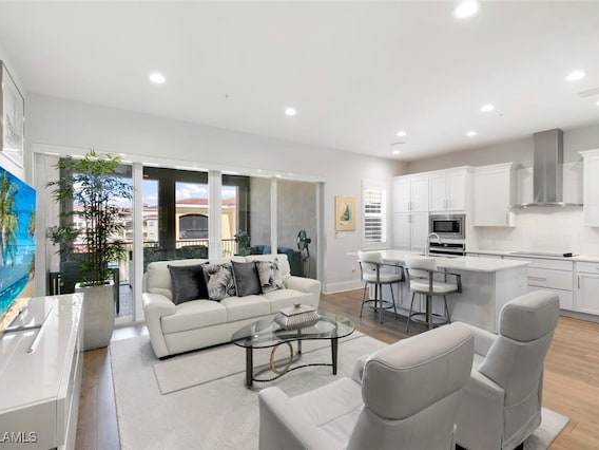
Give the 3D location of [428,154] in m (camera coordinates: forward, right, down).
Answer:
(6.67, 2.84, -1.54)

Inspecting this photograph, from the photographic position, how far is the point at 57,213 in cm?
375

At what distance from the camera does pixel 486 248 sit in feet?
19.3

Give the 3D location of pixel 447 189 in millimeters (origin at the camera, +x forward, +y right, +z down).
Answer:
(5967, 2911, -693)

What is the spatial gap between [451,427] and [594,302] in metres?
4.58

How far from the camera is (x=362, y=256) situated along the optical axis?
438 cm

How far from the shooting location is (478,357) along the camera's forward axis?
201 cm

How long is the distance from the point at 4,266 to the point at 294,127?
3.91m

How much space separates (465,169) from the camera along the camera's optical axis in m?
5.68

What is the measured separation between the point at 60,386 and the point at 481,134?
6.05 meters

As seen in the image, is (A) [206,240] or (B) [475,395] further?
(A) [206,240]

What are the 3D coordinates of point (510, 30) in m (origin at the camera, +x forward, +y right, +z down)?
(2.34, 1.63, -1.50)

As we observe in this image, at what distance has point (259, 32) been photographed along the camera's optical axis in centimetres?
239

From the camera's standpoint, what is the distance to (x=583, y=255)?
469 centimetres

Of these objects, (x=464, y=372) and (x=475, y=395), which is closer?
(x=464, y=372)

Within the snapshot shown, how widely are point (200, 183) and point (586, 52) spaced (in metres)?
4.68

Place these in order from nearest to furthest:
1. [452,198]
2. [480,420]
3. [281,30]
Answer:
[480,420]
[281,30]
[452,198]

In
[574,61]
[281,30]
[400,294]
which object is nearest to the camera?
[281,30]

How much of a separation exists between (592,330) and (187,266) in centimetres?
519

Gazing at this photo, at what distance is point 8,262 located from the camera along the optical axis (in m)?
1.69

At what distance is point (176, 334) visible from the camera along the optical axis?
122 inches

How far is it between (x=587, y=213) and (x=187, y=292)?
5658 millimetres

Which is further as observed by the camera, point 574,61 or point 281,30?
point 574,61
